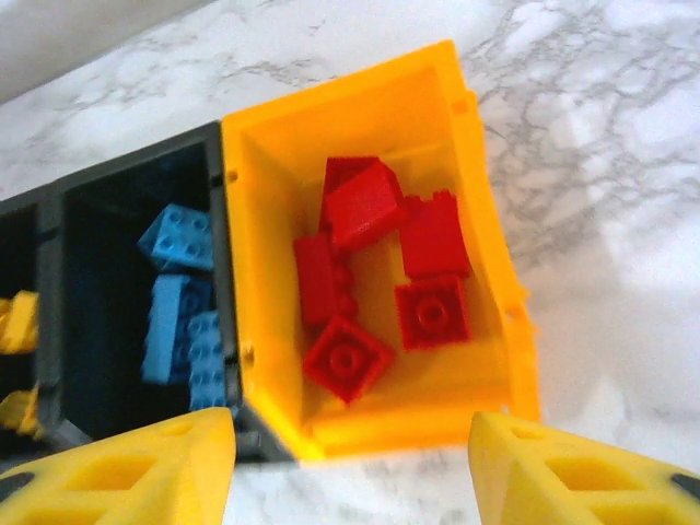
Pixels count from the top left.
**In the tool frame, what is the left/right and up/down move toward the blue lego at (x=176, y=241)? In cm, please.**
left by 10.8 cm, down by 2.3 cm

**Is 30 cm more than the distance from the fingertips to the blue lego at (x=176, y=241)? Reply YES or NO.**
YES

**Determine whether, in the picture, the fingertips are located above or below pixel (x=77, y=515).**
above

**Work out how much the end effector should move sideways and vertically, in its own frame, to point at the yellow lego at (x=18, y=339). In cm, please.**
left by 22.3 cm, down by 9.1 cm

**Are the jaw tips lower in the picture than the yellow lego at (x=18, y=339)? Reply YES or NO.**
YES

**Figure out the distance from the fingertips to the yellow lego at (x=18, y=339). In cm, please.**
29.2 cm

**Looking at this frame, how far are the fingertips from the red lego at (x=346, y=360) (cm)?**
12.5 cm

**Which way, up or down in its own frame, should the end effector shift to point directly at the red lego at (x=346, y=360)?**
down

